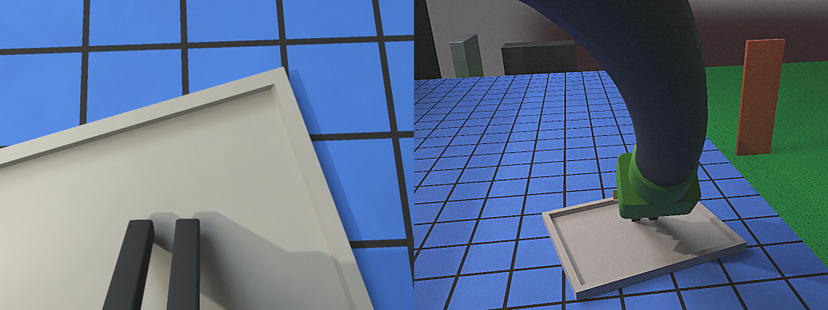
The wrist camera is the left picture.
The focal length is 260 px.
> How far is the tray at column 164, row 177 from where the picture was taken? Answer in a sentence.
The distance between the lens and the tray at column 164, row 177 is 14cm.
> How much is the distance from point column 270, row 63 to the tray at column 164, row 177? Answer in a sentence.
Going straight from point column 270, row 63 to the tray at column 164, row 177 covers 9cm.
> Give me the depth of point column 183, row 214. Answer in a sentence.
The distance between the lens and point column 183, row 214 is 14cm.
